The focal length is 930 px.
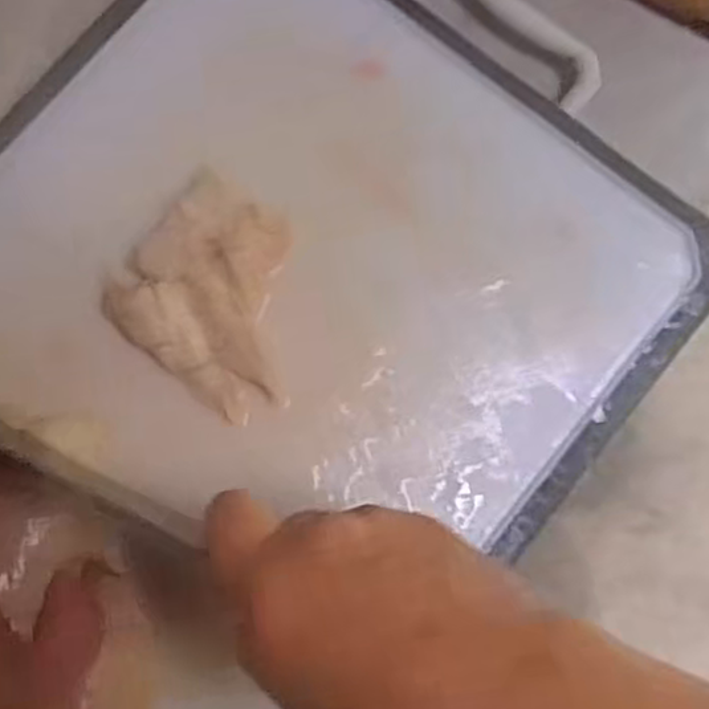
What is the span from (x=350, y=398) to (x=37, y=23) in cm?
24.4

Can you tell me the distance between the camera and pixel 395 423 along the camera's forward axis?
16.60 inches

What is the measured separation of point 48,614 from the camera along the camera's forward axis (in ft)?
1.131

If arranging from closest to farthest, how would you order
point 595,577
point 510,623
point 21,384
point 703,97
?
point 510,623 → point 21,384 → point 703,97 → point 595,577

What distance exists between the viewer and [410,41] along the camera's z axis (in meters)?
0.438

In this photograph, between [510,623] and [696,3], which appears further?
[696,3]

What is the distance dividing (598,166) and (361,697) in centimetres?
27.4

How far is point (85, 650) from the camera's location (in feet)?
1.142

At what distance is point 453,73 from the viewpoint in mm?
442

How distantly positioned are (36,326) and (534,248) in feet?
0.751

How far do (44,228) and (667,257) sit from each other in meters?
0.279

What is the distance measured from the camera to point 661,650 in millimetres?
1158

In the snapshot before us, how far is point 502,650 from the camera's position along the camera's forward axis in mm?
270

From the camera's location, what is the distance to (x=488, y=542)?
41.6 centimetres

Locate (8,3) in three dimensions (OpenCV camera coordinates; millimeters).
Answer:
(-174, -178, 440)

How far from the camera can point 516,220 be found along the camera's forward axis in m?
0.444

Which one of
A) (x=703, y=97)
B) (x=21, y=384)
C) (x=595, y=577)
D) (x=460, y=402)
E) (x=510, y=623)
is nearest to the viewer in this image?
(x=510, y=623)

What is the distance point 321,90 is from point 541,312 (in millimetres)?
142

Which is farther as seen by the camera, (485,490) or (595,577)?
(595,577)

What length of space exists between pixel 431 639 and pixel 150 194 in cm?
23.6

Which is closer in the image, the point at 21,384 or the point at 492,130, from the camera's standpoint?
the point at 21,384

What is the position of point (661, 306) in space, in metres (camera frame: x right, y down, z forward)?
(0.133, -0.022, 0.435)

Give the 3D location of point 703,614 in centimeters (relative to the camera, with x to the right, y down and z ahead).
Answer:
(39.6, 29.6, 118.6)
